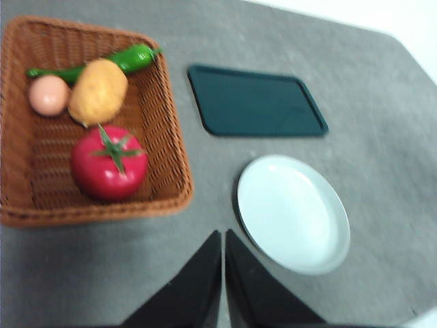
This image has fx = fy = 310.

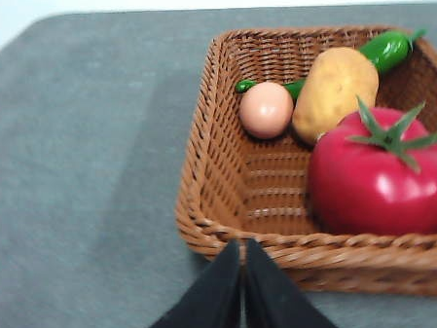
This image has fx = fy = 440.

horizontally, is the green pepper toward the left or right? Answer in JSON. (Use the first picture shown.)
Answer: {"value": "left"}
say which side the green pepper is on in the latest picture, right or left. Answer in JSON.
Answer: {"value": "right"}
